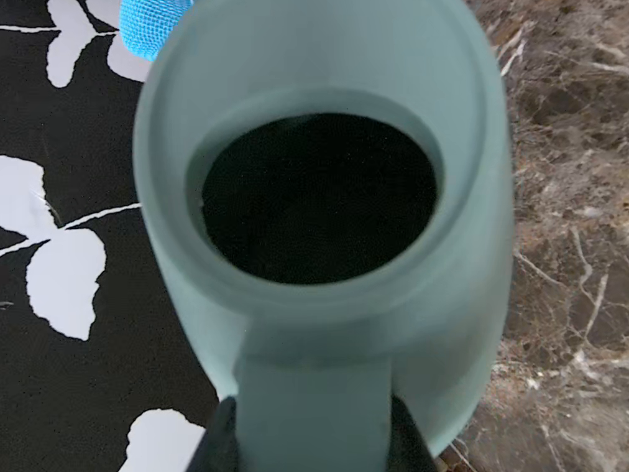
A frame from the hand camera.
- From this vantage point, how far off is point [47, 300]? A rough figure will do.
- ~37 centimetres
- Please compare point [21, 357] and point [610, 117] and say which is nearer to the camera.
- point [610, 117]
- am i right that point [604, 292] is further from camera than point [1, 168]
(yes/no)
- no
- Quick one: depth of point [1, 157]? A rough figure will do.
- ~37 centimetres
